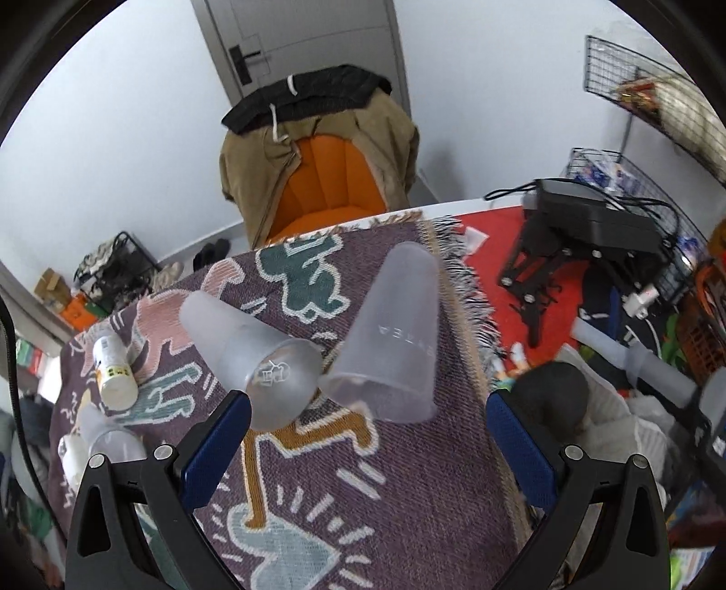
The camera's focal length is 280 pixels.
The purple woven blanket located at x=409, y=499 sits 18.8 cm from the camera.
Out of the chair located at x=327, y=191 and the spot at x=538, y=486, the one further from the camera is the chair located at x=327, y=191.
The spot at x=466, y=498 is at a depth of 17.7 cm.
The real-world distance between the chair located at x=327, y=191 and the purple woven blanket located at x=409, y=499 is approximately 87.8 cm.
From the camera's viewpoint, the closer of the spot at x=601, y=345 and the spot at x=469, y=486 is the spot at x=469, y=486.
